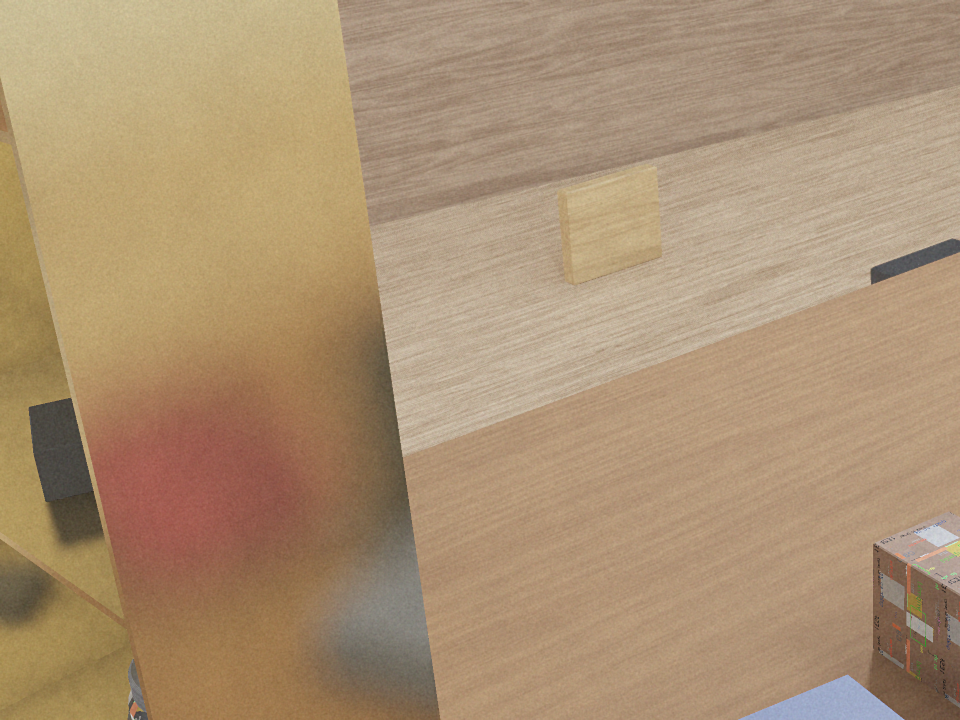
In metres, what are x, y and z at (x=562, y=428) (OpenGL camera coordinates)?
(0.072, -0.060, -1.344)

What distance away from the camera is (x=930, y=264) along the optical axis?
1597 mm

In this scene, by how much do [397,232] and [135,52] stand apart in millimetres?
3597

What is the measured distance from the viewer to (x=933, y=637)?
0.944 m

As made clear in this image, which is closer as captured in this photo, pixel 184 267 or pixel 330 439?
pixel 184 267

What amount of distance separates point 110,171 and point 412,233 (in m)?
3.573

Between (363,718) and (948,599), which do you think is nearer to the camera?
(363,718)

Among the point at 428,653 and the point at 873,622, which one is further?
the point at 873,622

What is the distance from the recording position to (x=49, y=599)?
3.423 feet

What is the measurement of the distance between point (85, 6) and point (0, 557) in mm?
512

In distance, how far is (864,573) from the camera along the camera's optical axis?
108.7 cm

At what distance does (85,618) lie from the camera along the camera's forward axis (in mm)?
1066

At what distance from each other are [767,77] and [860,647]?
3.839 metres

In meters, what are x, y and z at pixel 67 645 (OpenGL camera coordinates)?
(-0.286, -0.198, -1.062)

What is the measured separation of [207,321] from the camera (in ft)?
2.233

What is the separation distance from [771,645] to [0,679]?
51.8cm

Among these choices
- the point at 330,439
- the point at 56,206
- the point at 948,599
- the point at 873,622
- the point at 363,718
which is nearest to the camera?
the point at 56,206

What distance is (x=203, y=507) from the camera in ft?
2.308

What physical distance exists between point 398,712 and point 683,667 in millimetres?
258

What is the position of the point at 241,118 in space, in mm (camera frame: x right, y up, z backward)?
(-104, 105, -667)

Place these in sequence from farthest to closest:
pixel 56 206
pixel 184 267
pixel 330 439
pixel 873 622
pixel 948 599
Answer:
pixel 873 622, pixel 948 599, pixel 330 439, pixel 184 267, pixel 56 206

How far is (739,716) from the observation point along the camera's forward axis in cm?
95.6

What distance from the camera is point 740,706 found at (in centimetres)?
96.5
